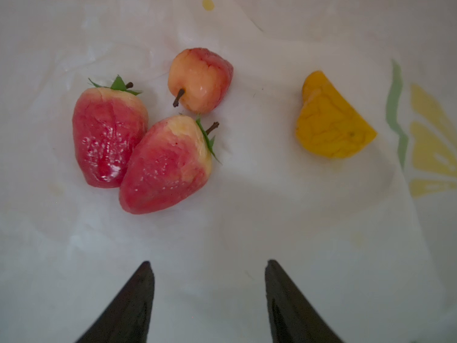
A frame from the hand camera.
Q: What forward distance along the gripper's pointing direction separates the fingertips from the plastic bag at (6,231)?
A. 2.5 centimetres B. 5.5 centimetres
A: B
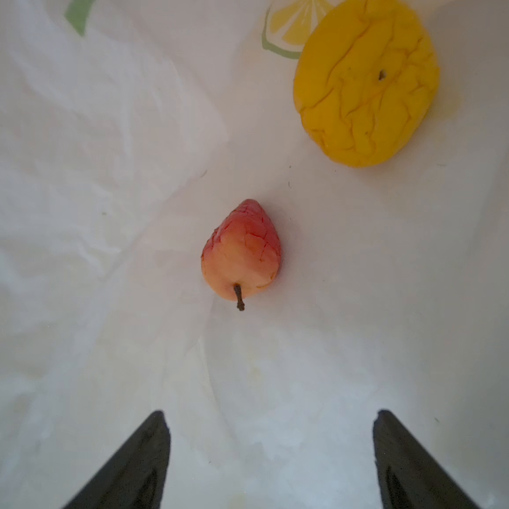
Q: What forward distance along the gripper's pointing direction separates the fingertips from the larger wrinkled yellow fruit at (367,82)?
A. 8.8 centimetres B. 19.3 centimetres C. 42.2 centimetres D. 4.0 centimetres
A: A
